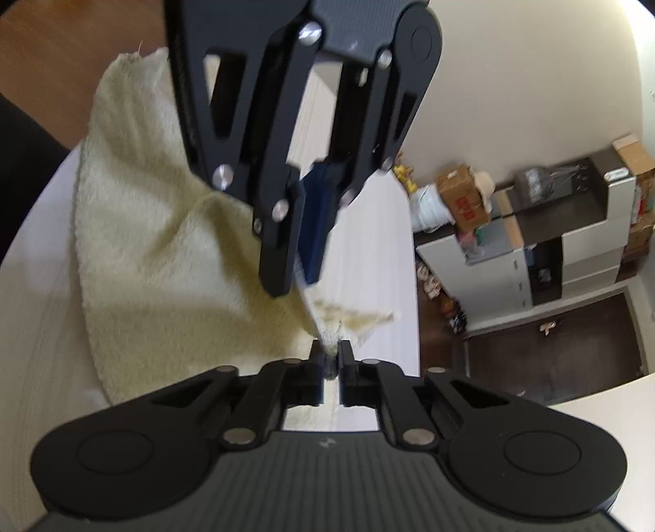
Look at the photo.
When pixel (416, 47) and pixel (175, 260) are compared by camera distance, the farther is pixel (175, 260).
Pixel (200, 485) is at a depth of 3.7 cm.
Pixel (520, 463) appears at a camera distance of 3.8 cm.
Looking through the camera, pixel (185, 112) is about 6.9 cm away.
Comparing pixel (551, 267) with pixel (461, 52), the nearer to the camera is pixel (461, 52).
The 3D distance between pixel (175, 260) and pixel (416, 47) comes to 15.1 cm.
